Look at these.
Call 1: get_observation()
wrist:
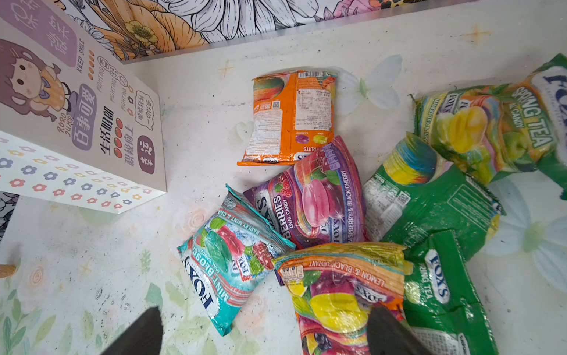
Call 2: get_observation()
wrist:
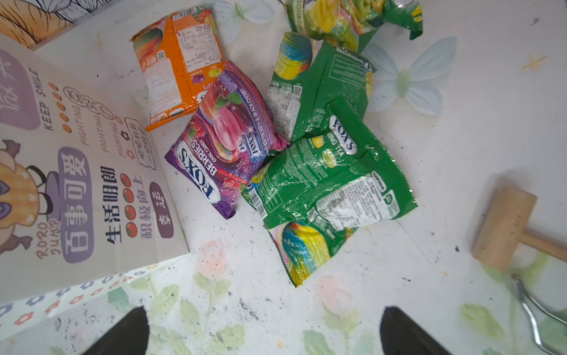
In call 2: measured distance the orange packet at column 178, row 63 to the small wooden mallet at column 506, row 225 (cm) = 40
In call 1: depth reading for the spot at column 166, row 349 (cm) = 33
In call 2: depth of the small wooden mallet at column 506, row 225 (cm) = 25
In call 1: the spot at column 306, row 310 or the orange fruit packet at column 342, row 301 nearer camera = orange fruit packet at column 342, row 301
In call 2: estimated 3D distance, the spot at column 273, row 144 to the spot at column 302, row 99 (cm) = 6
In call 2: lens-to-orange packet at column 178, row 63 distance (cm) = 32
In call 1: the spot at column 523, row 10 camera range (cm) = 33
